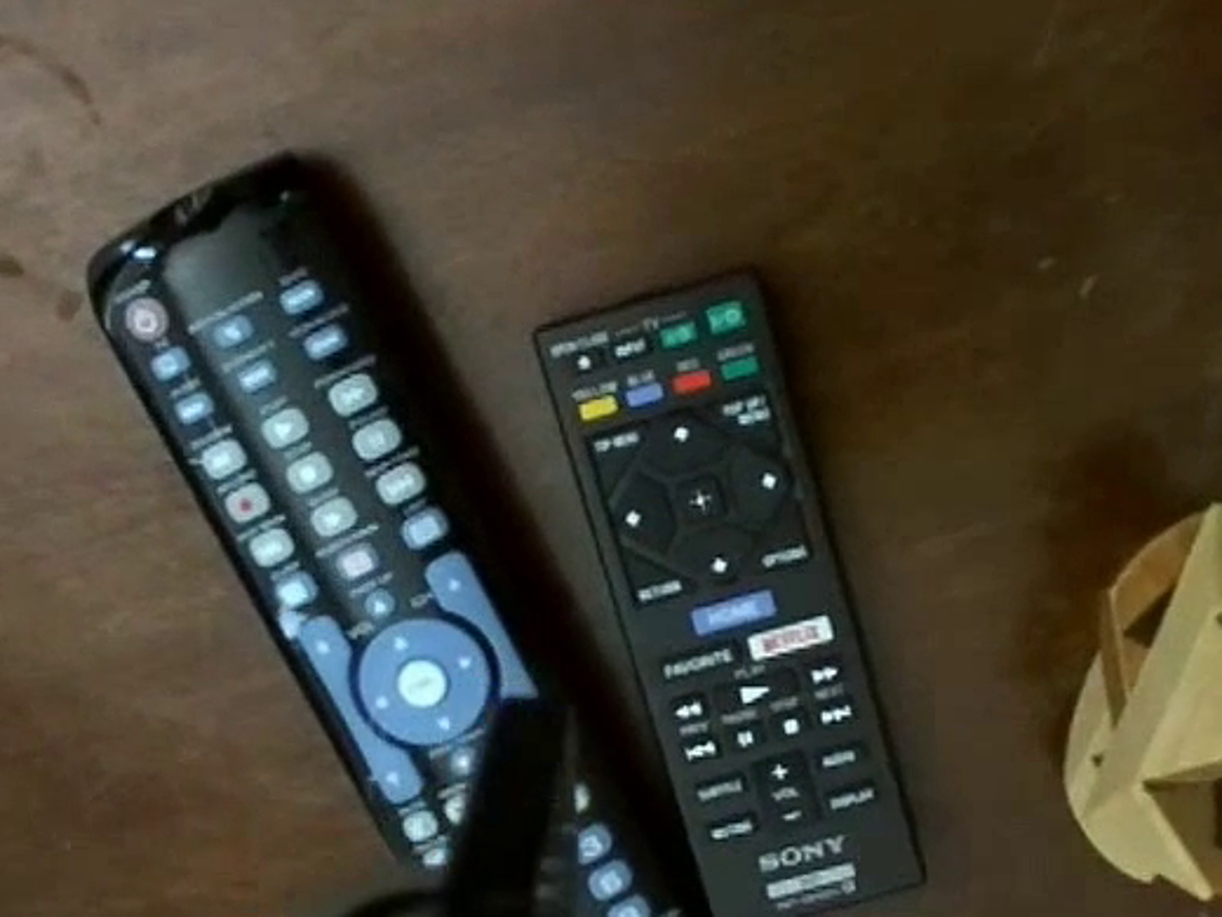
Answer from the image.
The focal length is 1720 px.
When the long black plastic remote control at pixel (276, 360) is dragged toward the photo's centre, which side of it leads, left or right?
right

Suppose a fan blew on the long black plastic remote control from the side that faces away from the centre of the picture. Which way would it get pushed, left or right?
right

